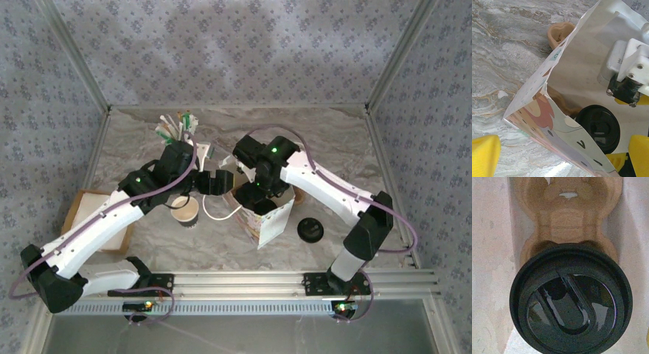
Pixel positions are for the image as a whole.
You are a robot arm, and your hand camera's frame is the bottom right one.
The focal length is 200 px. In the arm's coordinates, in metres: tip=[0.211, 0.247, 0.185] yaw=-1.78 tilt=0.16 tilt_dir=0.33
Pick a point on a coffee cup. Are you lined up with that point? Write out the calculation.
Coffee cup: pixel (570, 300)
Going straight down, the gripper lands at: (557, 293)
Gap right in the image ≈ 0.008 m
Gap up in the image ≈ -0.004 m
Image right, in the arm's axes = (cos(yaw), sin(yaw)) = (cos(-1.78), sin(-1.78)) = (-0.208, -0.978)
Image up, in the arm's axes = (-sin(yaw), cos(yaw)) = (0.978, -0.208)
Move = gap right × image right + gap up × image up = 0.008 × (-0.208, -0.978) + (-0.004) × (0.978, -0.208) = (-0.006, -0.007) m
Target = tip + move = (0.211, 0.247) + (-0.006, -0.007) = (0.205, 0.240) m
Length of the move = √((-0.006)² + (-0.007)²) = 0.009 m
Lined up (within 0.02 m)? 0.009 < 0.02, so yes
